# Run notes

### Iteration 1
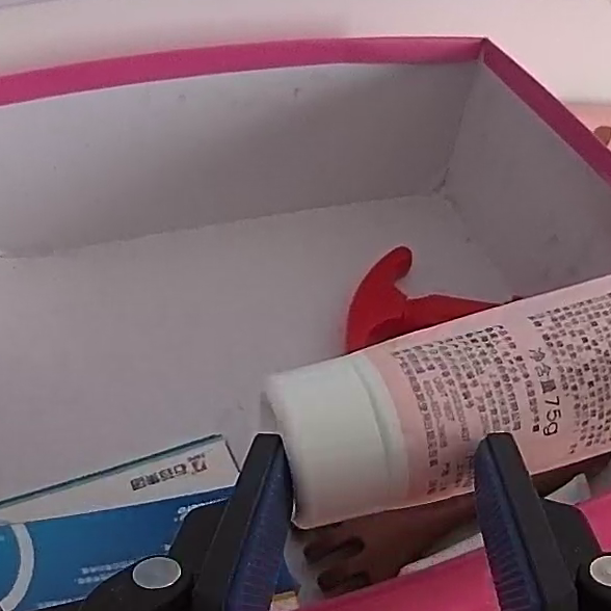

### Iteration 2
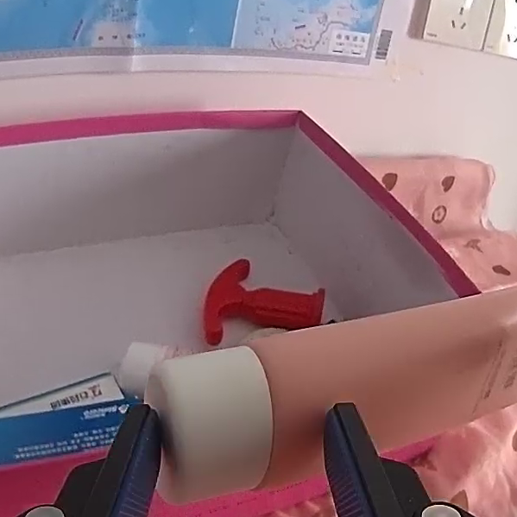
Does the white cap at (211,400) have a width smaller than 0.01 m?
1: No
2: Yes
1
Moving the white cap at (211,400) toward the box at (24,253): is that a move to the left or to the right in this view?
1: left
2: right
1
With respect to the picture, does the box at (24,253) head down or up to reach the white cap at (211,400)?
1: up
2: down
2
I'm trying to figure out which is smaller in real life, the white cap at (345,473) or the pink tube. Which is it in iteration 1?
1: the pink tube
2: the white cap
2
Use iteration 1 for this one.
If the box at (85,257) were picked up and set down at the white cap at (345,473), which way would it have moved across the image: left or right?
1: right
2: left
1
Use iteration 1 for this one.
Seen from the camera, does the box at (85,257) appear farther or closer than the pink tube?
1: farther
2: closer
1
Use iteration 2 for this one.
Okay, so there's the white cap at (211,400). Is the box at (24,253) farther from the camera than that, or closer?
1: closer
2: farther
2
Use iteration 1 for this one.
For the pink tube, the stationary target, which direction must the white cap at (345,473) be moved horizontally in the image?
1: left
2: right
2
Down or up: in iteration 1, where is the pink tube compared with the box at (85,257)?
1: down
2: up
1
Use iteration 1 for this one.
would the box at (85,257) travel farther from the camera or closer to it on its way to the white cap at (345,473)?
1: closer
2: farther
1
